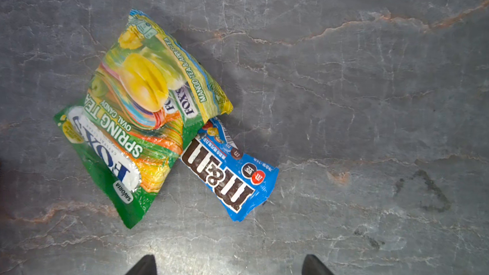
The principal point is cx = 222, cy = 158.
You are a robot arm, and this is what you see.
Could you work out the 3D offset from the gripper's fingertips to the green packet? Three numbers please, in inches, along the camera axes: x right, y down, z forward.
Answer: (-2.4, -3.8, 2.6)
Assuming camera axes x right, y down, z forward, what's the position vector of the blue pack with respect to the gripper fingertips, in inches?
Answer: (0.5, -1.2, 3.1)
